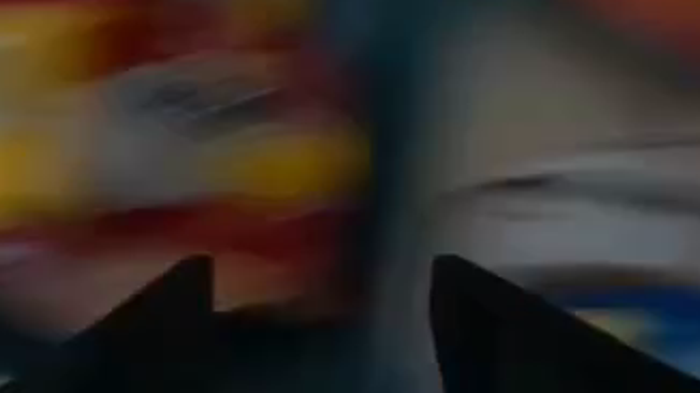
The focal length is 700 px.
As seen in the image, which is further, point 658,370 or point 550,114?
point 550,114

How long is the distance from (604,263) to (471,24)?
0.086 m

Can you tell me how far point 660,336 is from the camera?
209 mm

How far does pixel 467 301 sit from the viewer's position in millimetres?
92

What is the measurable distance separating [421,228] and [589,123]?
0.061m

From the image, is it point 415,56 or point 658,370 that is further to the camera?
point 415,56

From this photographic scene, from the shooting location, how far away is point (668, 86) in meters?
0.222

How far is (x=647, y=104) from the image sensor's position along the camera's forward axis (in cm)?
22.3

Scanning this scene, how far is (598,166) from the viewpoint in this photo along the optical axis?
0.227 m

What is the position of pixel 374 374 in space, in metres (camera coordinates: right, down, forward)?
(0.007, 0.058, 0.233)

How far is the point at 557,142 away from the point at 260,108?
0.110 meters

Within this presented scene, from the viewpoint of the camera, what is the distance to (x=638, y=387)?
69 mm

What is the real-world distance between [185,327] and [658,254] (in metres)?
0.187

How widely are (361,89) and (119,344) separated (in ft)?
0.516

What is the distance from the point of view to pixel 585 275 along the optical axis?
0.753 feet

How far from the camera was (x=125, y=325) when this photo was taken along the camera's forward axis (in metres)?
0.077

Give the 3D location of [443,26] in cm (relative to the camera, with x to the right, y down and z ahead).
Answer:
(2.9, -5.3, 22.1)

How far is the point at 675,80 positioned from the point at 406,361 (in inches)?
4.76

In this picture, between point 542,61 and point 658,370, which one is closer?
point 658,370

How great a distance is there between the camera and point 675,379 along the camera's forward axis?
0.233 ft

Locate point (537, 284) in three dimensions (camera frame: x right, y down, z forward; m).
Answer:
(0.059, 0.028, 0.231)
